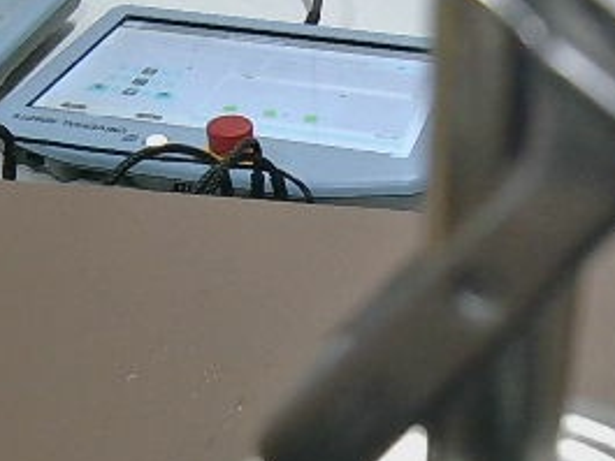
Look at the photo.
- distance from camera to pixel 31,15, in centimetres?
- About 84.3 centimetres.
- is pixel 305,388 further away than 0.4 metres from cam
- No.
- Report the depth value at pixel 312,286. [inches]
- About 17.0 inches.
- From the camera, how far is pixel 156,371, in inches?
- About 15.3 inches.
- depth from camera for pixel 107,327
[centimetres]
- About 41.1 centimetres.
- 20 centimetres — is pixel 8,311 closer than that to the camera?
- No.
